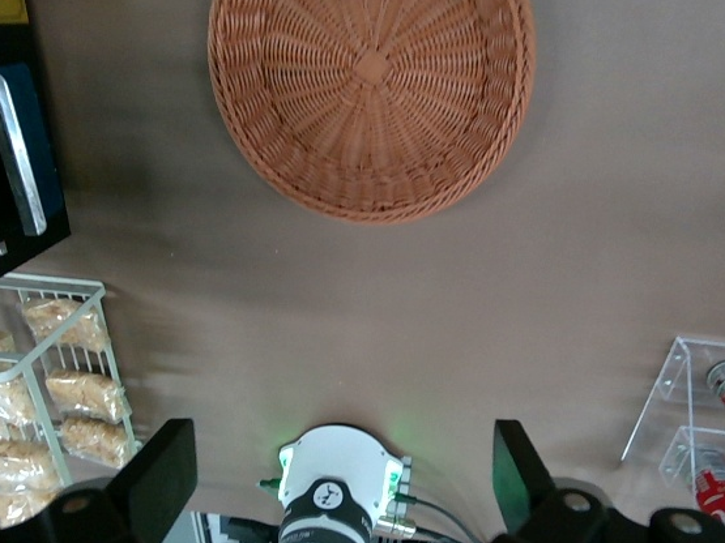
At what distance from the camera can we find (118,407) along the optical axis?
0.739 metres

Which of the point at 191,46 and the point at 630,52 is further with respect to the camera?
the point at 191,46

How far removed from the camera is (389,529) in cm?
84.5

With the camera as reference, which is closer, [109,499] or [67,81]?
[109,499]

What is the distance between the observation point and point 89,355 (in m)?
0.746

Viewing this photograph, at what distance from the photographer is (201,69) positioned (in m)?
0.523

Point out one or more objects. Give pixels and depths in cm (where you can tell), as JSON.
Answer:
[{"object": "wire rack", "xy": [39, 373]}, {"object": "basket", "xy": [372, 76], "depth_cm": 49.3}]

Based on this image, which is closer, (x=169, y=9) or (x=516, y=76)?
(x=516, y=76)

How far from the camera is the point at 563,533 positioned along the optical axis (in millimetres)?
94

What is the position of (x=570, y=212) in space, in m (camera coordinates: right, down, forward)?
(0.227, -0.065, 0.541)

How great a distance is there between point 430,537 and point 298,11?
2.631 feet

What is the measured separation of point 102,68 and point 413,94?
32.7cm

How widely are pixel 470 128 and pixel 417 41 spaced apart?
0.098 metres

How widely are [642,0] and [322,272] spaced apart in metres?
0.429

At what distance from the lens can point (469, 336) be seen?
64.2cm

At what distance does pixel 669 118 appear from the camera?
478 mm

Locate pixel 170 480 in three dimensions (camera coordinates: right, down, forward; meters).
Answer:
(-0.050, 0.055, 0.135)

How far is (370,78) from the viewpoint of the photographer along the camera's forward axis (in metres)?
0.495
